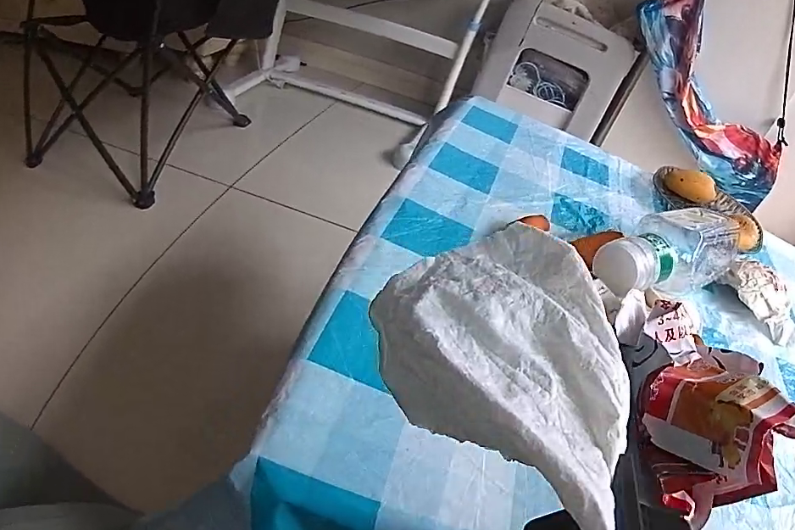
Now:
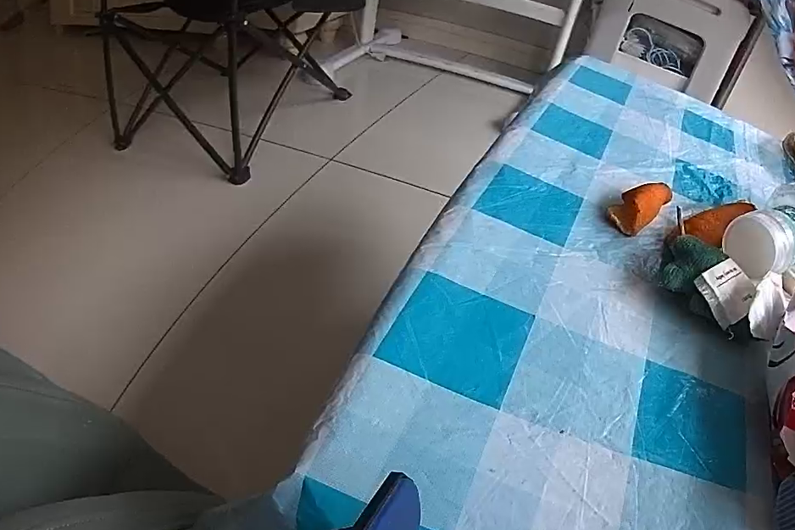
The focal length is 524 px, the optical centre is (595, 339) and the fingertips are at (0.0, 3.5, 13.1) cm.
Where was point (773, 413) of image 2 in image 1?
[636, 404]
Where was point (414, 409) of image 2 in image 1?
[343, 403]
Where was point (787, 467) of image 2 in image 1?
[649, 447]
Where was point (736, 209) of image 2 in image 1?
[606, 236]
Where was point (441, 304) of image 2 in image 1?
[359, 318]
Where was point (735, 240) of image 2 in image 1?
[603, 263]
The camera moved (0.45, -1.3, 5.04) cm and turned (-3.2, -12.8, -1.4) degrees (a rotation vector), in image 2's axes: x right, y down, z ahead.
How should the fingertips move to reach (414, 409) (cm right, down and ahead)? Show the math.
In image 1: (343, 403)
Lens distortion: too large to triangulate
Estimated depth ≈ 19.0 cm
Right of the camera ≈ -6.9 cm
Down from the camera ≈ 2.6 cm
From the fingertips = (right, down, depth) - fingertips = (-6.9, 2.6, 19.0) - (0.0, 3.5, 13.1) = (-6.9, -0.9, 5.9) cm
Would closing now pinch that exact spot? no
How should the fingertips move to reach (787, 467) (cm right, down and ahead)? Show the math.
In image 1: (649, 447)
Lens distortion: too large to triangulate
Estimated depth ≈ 22.3 cm
Right of the camera ≈ 8.8 cm
Down from the camera ≈ 5.9 cm
From the fingertips = (right, down, depth) - fingertips = (8.8, 5.9, 22.3) - (0.0, 3.5, 13.1) = (8.8, 2.4, 9.2) cm
Would closing now pinch that exact spot? no
